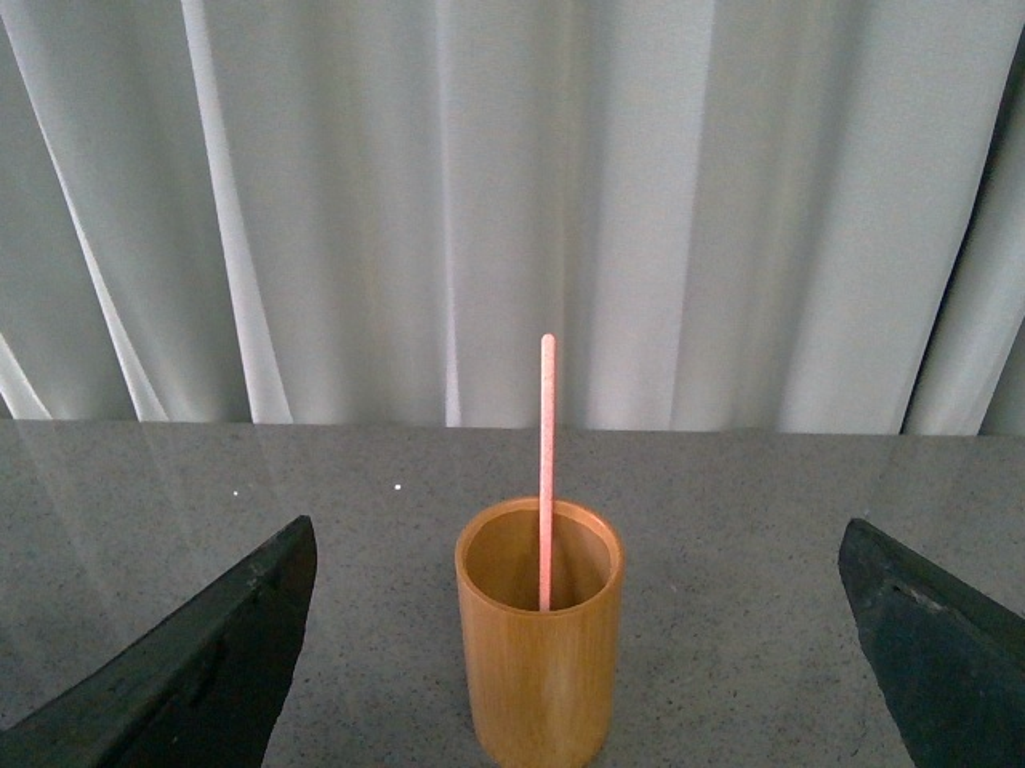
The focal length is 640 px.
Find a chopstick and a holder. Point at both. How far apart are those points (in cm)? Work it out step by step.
Chopstick: pixel (546, 464), depth ≈ 34.0 cm
Holder: pixel (535, 656), depth ≈ 29.3 cm
Difference across the image ≈ 8.4 cm
Depth difference = 34.0 - 29.3 = 4.7 cm
Total distance = √(difference across the image² + depth difference²) = √(8.4² + 4.7²) = 9.6 cm
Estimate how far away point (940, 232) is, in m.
0.534
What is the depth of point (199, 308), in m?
0.621
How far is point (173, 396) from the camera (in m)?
0.651
